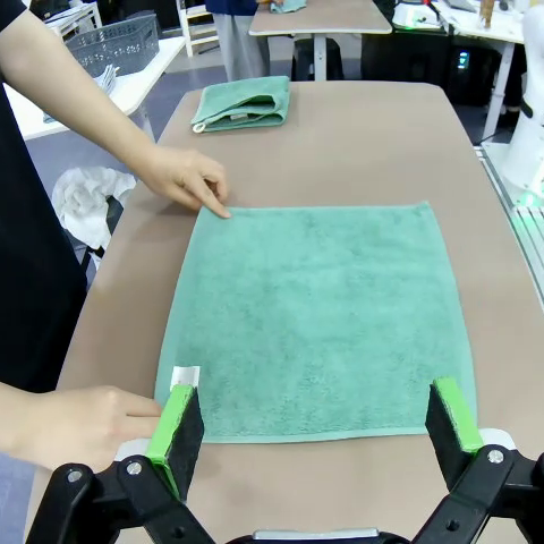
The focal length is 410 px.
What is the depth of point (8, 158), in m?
0.367
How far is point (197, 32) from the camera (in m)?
3.297
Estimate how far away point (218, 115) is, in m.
0.733
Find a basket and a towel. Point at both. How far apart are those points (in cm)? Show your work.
Basket: at (127, 44), depth ≈ 94.1 cm
Towel: at (319, 317), depth ≈ 47.4 cm
Gap in the image plane ≈ 87.9 cm
Depth gap = 94.1 − 47.4 = 46.7 cm
Distance = √(gap in the image plane² + depth gap²) = √(87.9² + 46.7²) = 99.5 cm
